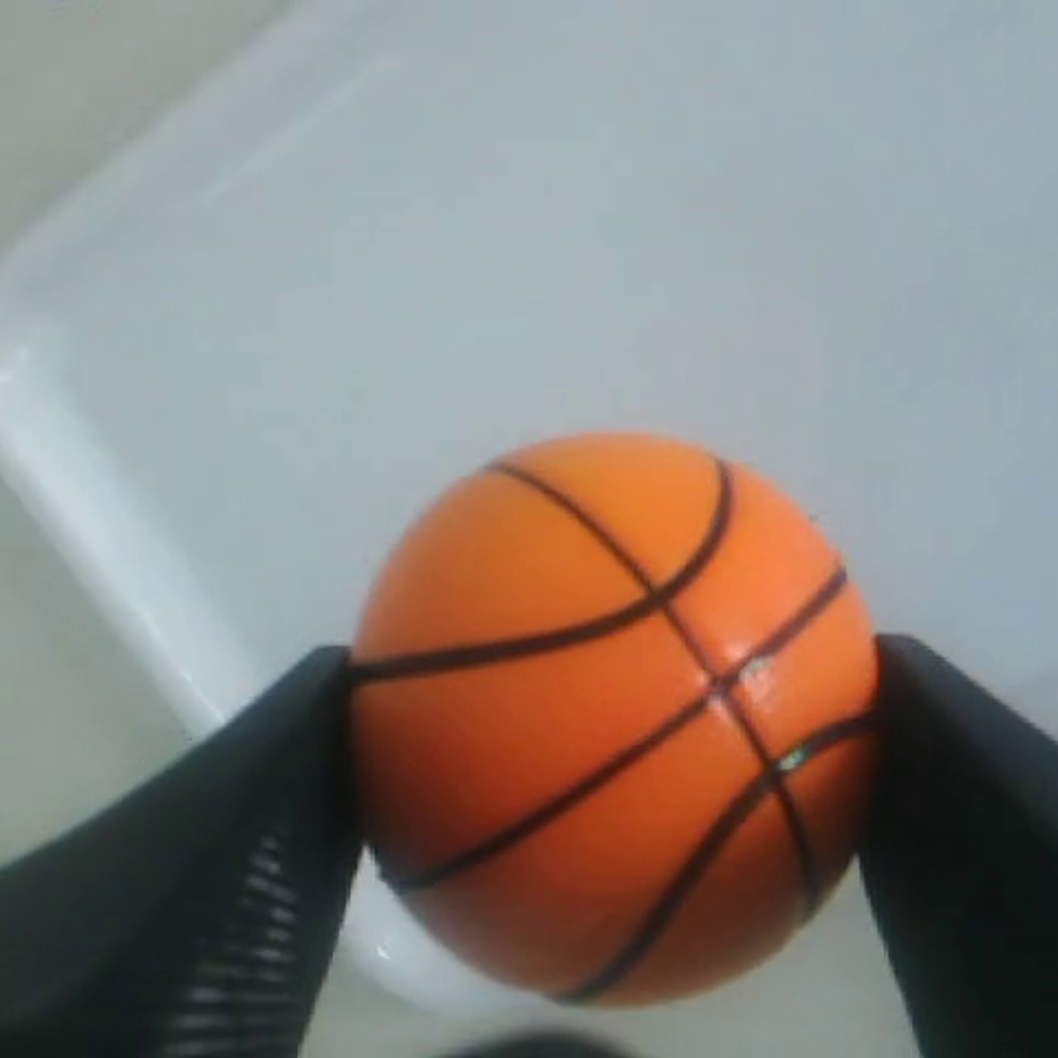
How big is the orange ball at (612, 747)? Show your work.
Actual size ≈ 5.7 cm
Edges: (605, 1004), (622, 435)
Apparent size = √((622 - 605)² + (1004 - 435)²) = 569 px
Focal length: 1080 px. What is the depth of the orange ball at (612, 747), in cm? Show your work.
Distance from the camera = focal length × actual size / apparent size = 1080 × 5.7 / 569 = 10.8 cm
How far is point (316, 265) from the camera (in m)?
0.223
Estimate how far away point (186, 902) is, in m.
0.068
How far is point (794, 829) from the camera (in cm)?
10.1
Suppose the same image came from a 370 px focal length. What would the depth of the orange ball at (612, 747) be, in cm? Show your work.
Distance from the camera = focal length × actual size / apparent size = 370 × 5.7 / 569 = 3.7 cm
